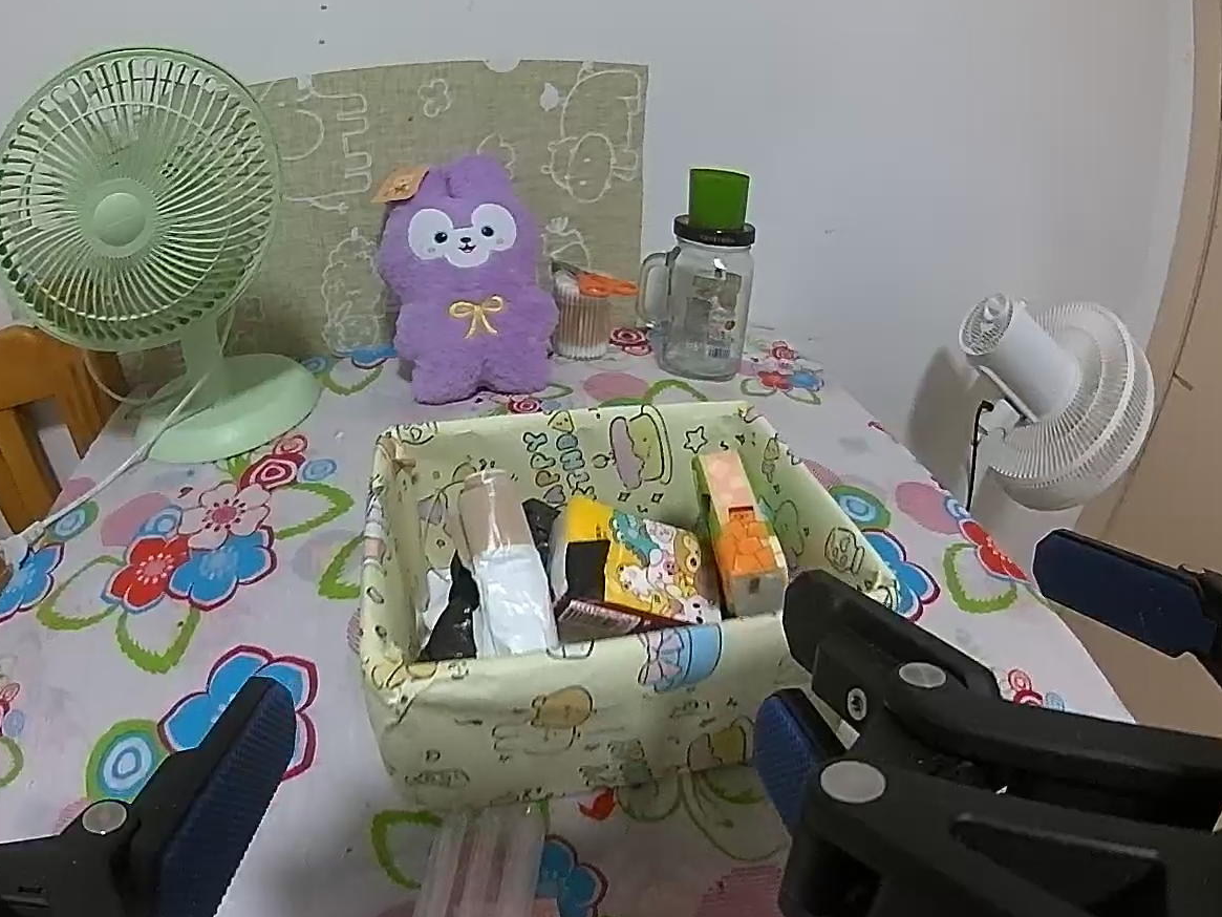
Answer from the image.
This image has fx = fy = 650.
1. Check whether the purple plush measures more than 0.21 metres from side to side. Answer yes or no.
No
2. Tell me which of the green fan near (131, 195) and the white fan near (1034, 356) sits nearer to the lens.
green fan
